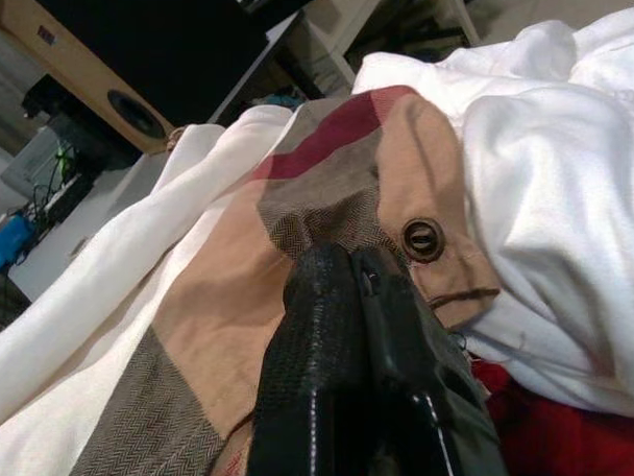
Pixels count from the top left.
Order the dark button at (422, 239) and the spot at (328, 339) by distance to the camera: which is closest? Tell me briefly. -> The spot at (328, 339) is in front.
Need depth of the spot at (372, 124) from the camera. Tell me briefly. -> Estimated at 13.7 cm.
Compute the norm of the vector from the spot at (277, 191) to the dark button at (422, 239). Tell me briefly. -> Roughly 5.8 cm.
